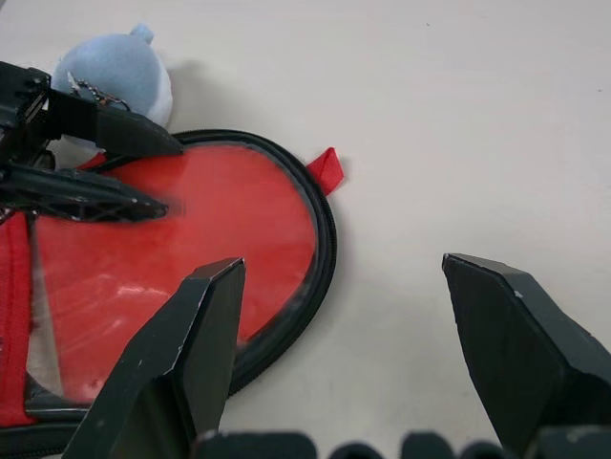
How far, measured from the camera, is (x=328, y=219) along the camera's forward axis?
194 millimetres

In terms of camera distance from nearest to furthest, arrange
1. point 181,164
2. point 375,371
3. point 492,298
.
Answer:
point 492,298
point 375,371
point 181,164

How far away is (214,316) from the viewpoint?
73 mm

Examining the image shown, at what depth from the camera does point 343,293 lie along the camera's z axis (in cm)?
18.0

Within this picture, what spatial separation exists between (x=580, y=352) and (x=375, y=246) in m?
0.134

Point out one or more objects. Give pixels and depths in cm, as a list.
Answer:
- grey-blue puff [117,69]: 22.4 cm

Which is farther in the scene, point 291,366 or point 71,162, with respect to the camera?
point 71,162

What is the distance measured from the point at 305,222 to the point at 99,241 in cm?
11.1

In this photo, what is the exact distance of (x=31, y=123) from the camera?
0.187 metres

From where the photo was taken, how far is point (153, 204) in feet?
0.652

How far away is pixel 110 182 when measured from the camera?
18.2cm

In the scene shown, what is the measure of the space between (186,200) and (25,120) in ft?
0.281

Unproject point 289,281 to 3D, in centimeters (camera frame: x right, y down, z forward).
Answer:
(-0.5, 2.5, 17.9)

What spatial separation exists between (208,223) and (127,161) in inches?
2.79

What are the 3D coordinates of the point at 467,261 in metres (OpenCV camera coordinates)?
(0.040, 0.008, 0.090)

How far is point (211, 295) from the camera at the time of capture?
0.074 meters

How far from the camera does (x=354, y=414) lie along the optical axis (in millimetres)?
150

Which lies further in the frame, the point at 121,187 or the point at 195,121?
the point at 195,121
